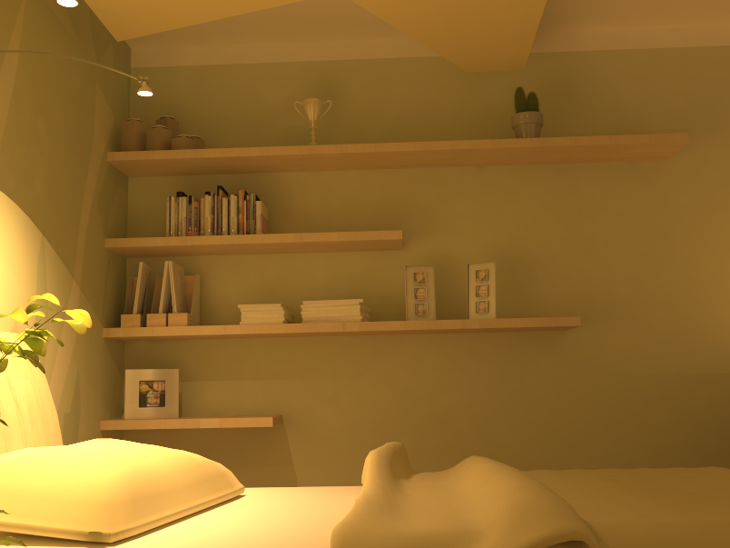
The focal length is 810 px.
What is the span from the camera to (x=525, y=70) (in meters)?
3.94

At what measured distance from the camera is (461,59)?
12.0 feet

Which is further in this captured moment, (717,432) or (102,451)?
(717,432)

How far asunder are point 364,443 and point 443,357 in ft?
1.77

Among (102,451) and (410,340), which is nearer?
(102,451)

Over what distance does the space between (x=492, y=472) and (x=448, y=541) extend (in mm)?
476

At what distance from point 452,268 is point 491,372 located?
517 mm

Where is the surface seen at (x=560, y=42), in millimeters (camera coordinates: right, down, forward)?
(962, -1138, 3956)

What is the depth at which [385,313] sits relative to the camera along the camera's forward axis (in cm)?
381

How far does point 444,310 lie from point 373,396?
522 millimetres

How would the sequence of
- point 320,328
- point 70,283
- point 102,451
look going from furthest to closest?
point 320,328, point 70,283, point 102,451

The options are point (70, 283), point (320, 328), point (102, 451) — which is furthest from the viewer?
point (320, 328)

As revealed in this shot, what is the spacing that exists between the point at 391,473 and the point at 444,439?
1.55 m

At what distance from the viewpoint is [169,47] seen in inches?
158

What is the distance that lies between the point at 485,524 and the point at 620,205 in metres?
2.59

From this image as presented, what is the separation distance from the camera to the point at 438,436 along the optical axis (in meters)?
3.72

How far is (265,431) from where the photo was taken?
3.75 m

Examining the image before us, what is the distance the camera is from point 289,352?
3795mm

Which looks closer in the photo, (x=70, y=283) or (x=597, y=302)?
(x=70, y=283)

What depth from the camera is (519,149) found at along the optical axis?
143 inches

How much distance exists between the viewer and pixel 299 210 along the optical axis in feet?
12.8

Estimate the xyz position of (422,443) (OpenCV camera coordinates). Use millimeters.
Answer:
(265, 777, 3717)

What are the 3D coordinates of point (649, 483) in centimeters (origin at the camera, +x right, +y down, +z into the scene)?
(77, 56, 218)
